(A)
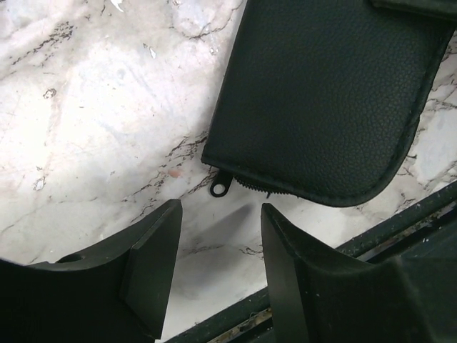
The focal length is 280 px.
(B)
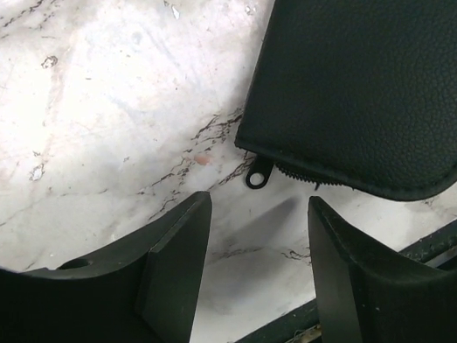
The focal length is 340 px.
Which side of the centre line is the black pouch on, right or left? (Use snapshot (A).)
Right
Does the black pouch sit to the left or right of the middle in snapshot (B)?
Right
